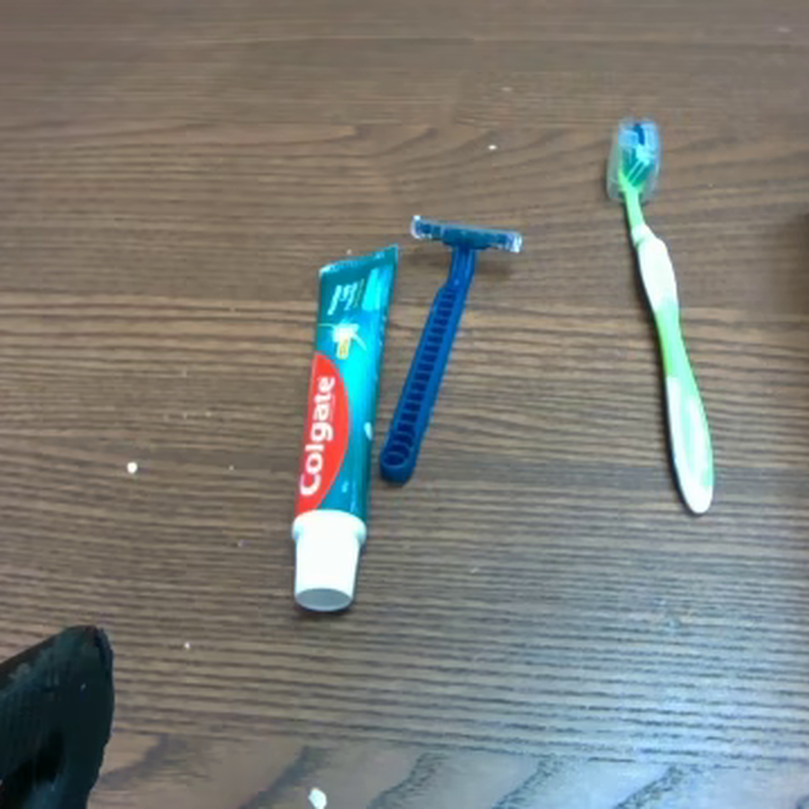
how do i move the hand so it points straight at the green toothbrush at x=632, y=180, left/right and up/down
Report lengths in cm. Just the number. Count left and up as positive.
(-6.6, 2.2)
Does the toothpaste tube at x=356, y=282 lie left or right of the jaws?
left
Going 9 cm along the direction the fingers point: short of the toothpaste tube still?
yep
